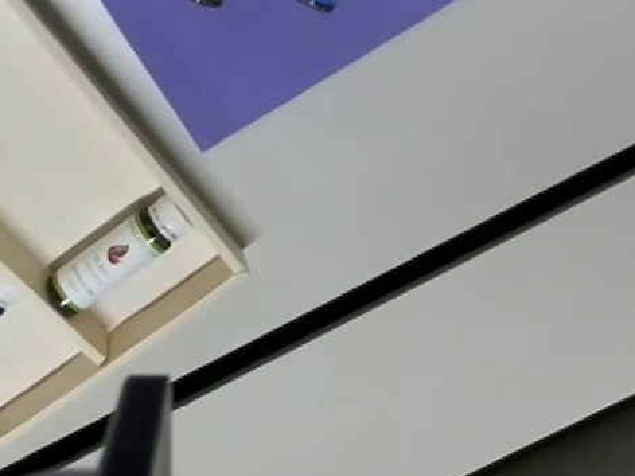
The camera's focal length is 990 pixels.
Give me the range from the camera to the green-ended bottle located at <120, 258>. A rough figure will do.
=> 47 centimeters
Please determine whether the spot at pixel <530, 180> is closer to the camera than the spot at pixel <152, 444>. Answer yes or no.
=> no
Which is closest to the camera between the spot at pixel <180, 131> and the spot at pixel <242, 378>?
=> the spot at pixel <180, 131>
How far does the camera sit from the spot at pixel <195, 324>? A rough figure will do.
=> 53 centimeters
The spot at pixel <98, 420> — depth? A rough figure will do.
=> 55 centimeters
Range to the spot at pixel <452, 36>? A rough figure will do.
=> 48 centimeters
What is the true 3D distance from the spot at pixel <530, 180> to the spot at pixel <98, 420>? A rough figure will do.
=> 27 centimeters
